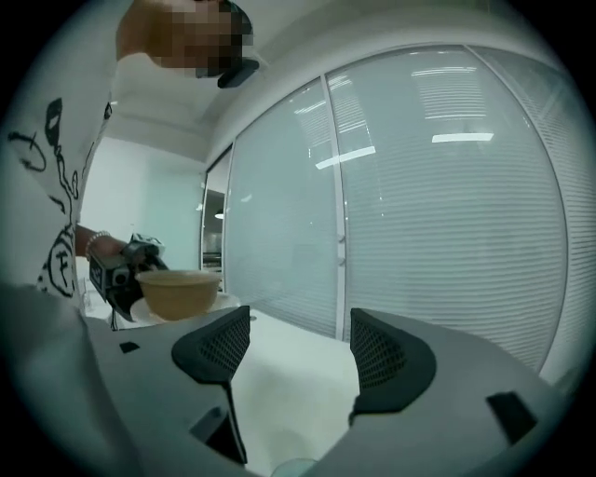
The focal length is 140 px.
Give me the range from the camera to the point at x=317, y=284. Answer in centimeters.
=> 67 cm.
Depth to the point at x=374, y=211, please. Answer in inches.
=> 21 in.
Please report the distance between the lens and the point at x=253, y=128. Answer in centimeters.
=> 114 cm.
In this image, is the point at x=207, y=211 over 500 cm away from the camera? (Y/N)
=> N.
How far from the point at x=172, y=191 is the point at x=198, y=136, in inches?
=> 44 in.
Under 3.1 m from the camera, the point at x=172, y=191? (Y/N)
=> Y.
